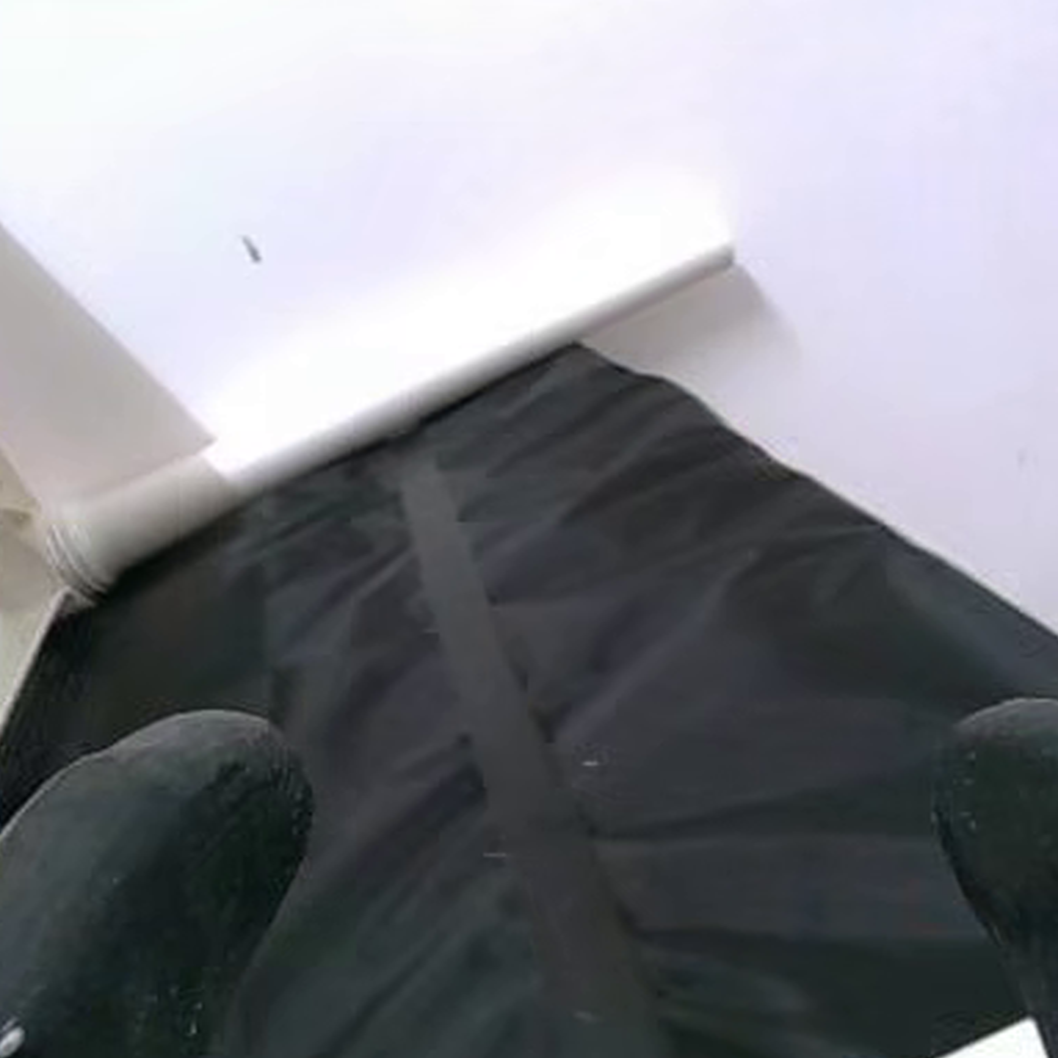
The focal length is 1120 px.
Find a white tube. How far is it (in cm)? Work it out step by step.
Pixel: (346, 388)
Edges: (47, 544), (705, 204)
Apparent span = sqrt((705 - 47)**2 + (544 - 204)**2) = 741 px
True span ~ 34.9 cm
Distance = focal length * true span / apparent span = 1120 * 34.9 / 741 = 52.8 cm
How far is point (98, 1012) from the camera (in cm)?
6.4
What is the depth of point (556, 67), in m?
0.497
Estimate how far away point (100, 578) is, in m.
0.532
